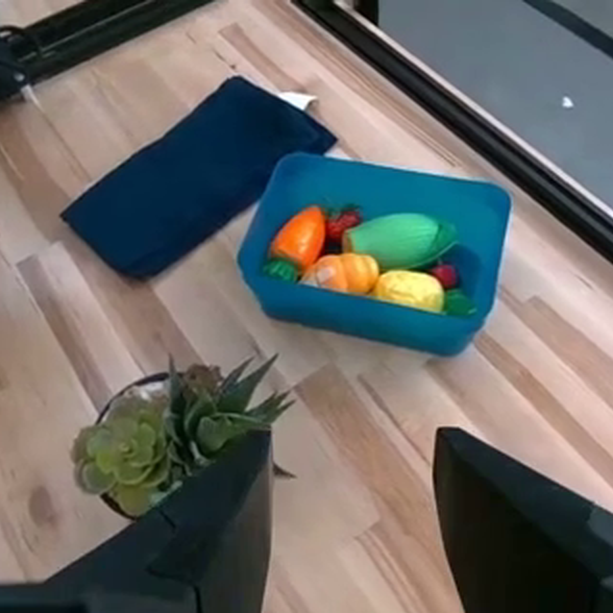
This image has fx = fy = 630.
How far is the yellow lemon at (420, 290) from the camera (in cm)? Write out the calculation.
Real size ≈ 5.1 cm
Edge pixels: (378, 280), (445, 297)
Apparent size = √((445 − 378)² + (297 − 280)²) = 69 px
Depth = focal length × real size ÷ apparent size = 630 × 5.1 ÷ 69 = 46.6 cm
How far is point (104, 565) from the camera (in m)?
0.062
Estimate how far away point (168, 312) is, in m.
0.520
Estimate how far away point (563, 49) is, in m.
1.979
